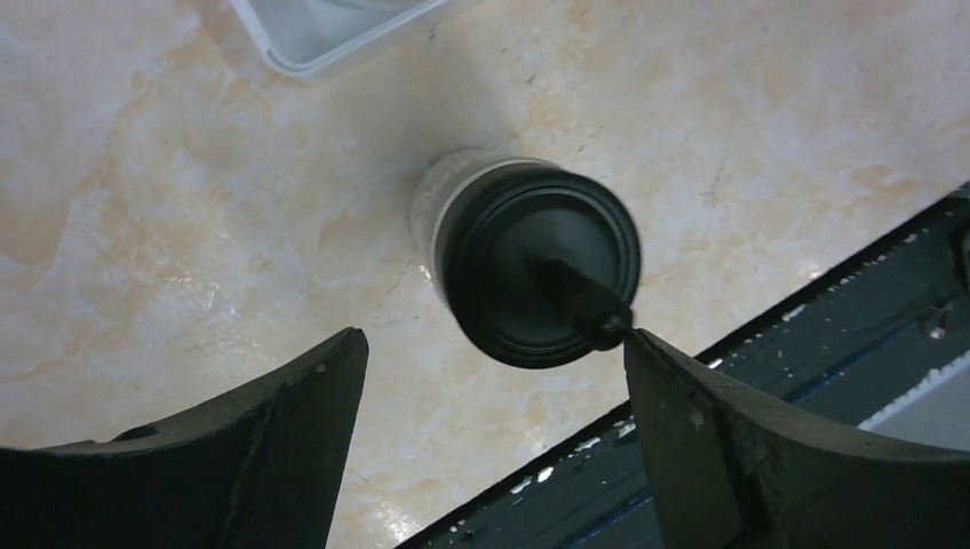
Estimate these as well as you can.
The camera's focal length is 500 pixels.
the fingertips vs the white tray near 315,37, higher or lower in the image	lower
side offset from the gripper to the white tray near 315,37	3.0 inches left
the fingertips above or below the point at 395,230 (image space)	below
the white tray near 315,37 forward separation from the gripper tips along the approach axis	5.1 inches
